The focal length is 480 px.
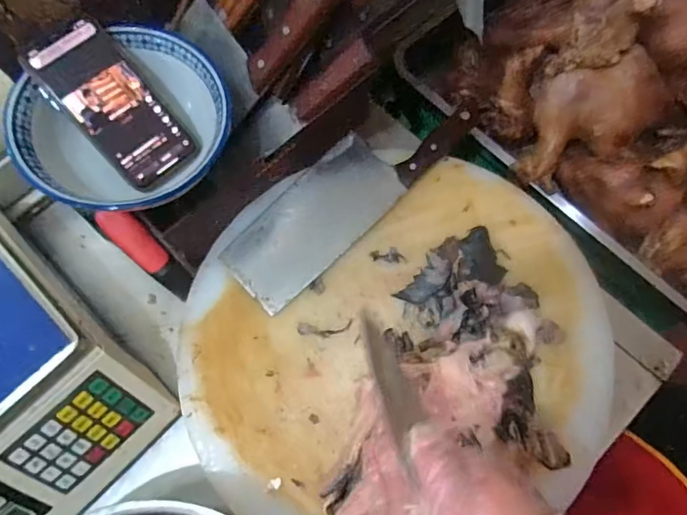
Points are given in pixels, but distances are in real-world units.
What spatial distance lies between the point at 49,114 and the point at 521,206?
0.485 m

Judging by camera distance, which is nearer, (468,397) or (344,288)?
(468,397)

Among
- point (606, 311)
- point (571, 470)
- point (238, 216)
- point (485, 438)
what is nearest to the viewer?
point (485, 438)

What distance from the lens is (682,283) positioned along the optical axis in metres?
0.538

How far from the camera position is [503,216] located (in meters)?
0.539

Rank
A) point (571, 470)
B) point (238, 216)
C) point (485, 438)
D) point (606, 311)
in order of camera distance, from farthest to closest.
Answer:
point (238, 216) → point (606, 311) → point (571, 470) → point (485, 438)

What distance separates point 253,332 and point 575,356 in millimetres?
339

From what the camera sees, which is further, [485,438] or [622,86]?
[622,86]

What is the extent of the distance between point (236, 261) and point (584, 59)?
0.425 metres

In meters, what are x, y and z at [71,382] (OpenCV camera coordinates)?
(-0.251, 0.116, 0.449)

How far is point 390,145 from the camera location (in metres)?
0.603

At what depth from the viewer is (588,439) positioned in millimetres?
457

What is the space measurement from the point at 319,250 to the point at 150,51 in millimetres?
259

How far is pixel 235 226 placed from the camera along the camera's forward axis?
558 mm

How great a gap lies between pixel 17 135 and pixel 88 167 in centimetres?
5.9

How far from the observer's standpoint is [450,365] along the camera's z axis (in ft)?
1.333

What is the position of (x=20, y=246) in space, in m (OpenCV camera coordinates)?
(-0.330, -0.009, 0.511)

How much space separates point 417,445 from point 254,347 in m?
0.259

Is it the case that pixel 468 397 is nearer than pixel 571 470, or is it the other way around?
pixel 468 397

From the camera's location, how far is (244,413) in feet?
1.604

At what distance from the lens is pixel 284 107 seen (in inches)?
19.91

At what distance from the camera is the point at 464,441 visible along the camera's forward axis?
370 millimetres

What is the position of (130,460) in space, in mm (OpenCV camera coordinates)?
(-222, 214, 502)
